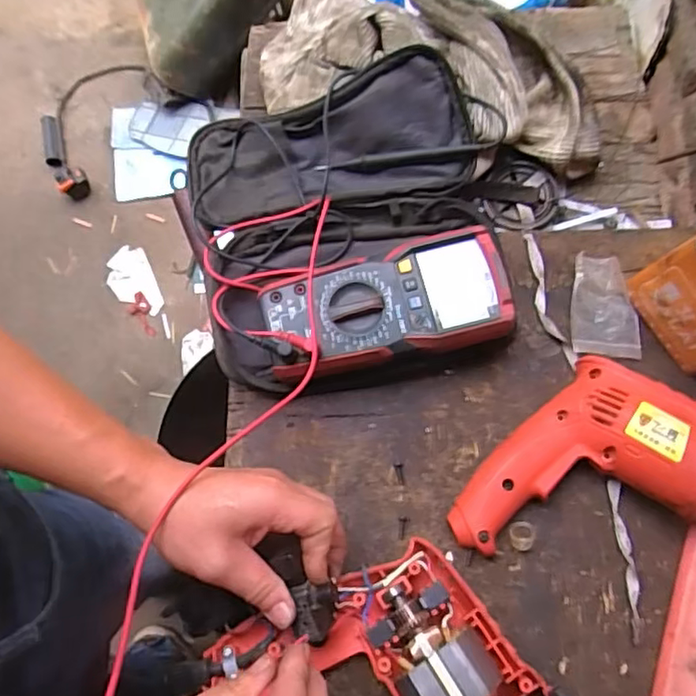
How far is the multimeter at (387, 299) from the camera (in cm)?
45.4
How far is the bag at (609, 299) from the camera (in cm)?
48.8
